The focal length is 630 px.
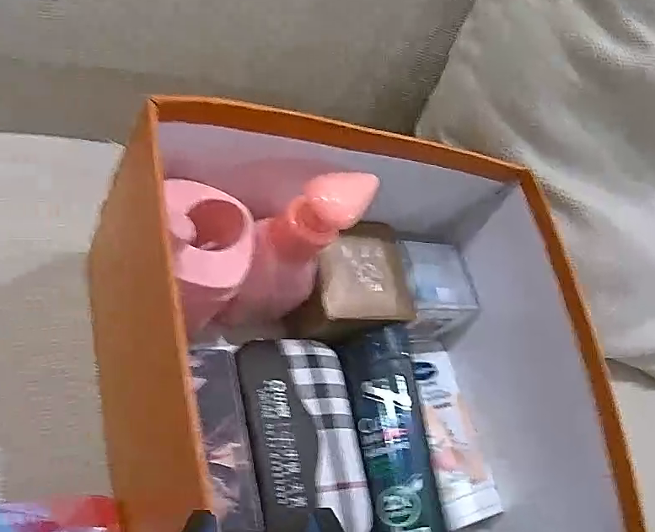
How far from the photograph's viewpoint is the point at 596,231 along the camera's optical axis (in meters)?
0.413

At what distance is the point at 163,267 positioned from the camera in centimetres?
20.6

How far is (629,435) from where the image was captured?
488 millimetres

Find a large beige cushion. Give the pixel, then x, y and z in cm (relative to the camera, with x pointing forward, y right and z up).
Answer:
[646,106], at (36.6, 20.8, 11.1)

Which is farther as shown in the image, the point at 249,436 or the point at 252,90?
the point at 252,90

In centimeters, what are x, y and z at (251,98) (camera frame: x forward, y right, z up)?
(41.2, -4.9, 11.3)

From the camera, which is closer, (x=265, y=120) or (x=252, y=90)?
(x=265, y=120)

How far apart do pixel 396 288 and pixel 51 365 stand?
7.27 inches

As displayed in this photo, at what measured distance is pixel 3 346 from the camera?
0.269 metres

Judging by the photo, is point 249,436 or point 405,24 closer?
point 249,436

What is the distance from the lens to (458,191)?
0.350 metres

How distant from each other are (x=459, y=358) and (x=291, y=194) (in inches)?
6.30

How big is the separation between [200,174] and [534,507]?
9.84 inches

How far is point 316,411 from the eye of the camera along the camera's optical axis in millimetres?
310

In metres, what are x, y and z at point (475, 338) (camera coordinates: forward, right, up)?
(0.380, 0.092, -0.043)

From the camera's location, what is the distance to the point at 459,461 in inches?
14.06

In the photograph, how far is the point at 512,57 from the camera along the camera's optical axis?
1.206 feet

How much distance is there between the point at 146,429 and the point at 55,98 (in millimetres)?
237
